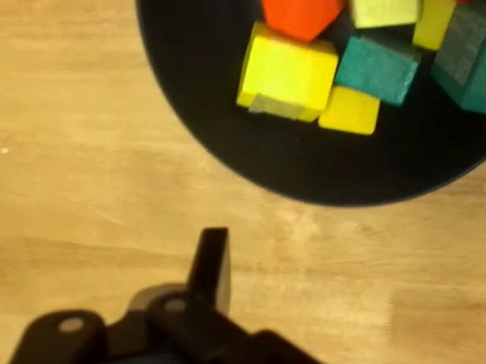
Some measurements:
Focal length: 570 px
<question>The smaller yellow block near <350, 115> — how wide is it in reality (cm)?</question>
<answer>approx. 2.5 cm</answer>
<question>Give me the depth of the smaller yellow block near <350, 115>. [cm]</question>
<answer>approx. 27.8 cm</answer>
